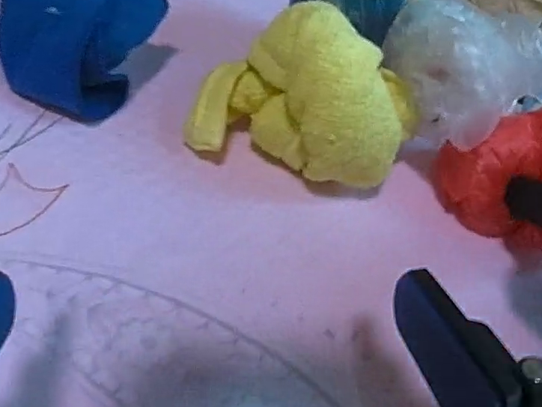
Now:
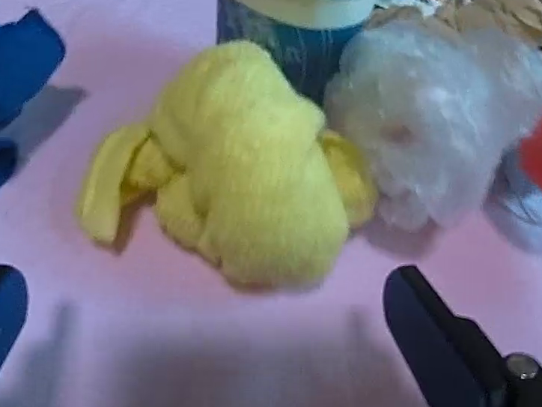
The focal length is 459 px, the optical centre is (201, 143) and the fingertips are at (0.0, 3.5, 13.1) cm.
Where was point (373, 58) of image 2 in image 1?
[427, 15]
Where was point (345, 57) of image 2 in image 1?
[402, 13]
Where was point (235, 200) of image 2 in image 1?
[326, 102]
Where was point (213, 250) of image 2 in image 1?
[300, 154]
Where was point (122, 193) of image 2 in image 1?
[228, 111]
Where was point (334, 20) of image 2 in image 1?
out of view
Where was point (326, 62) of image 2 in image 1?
[381, 21]
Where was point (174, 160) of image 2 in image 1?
[271, 84]
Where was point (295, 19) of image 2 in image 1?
out of view
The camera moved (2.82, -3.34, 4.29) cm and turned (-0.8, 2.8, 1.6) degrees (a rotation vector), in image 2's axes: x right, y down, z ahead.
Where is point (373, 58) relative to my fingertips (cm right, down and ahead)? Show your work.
Same point in image 1: (427, 15)
Lens distortion: too large to triangulate
Depth by eye ≈ 14.2 cm
Right of the camera ≈ 5.7 cm
Down from the camera ≈ -2.8 cm
Offset = (right, down, depth) - fingertips = (5.7, -2.8, 14.2) - (0.0, 3.5, 13.1) = (5.7, -6.3, 1.1) cm
Would closing now pinch that exact spot? no
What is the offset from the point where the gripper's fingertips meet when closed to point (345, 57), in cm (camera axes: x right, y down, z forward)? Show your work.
Same point in image 1: (402, 13)
Lens distortion: too large to triangulate
Depth by eye ≈ 16.2 cm
Right of the camera ≈ 5.3 cm
Down from the camera ≈ -3.2 cm
Offset = (right, down, depth) - fingertips = (5.3, -3.2, 16.2) - (0.0, 3.5, 13.1) = (5.3, -6.7, 3.1) cm
Would closing now pinch that exact spot? no
